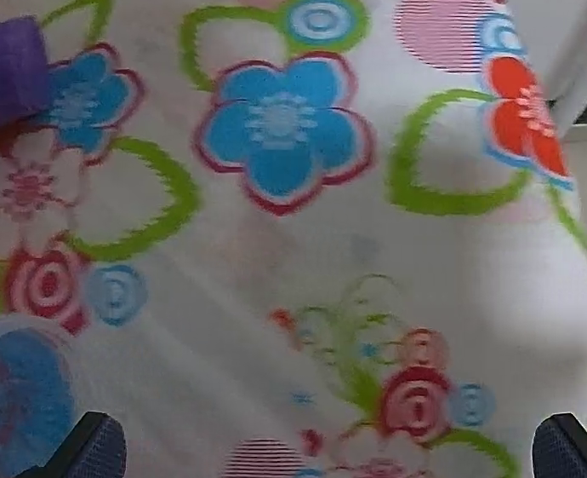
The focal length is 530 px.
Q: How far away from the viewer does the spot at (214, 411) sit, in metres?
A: It's about 0.194 meters away.
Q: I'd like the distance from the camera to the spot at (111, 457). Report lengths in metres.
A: About 0.105 meters from the camera.
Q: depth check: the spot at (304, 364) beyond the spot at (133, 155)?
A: nope
